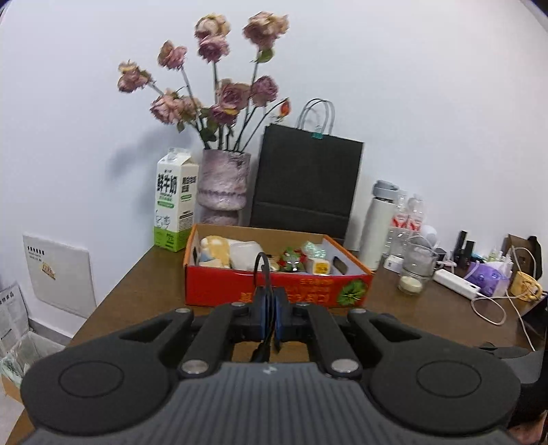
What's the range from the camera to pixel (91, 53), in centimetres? Close to 55.7 centimetres.
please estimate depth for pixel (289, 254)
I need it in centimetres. Depth: 56.7 centimetres.
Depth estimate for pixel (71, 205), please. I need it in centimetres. Looks like 71.2 centimetres.
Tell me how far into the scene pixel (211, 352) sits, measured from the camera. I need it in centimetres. It's roughly 6.6 centimetres from the lens.
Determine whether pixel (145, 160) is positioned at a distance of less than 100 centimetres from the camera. Yep.
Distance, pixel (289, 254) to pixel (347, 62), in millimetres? Estimated: 600 millimetres.
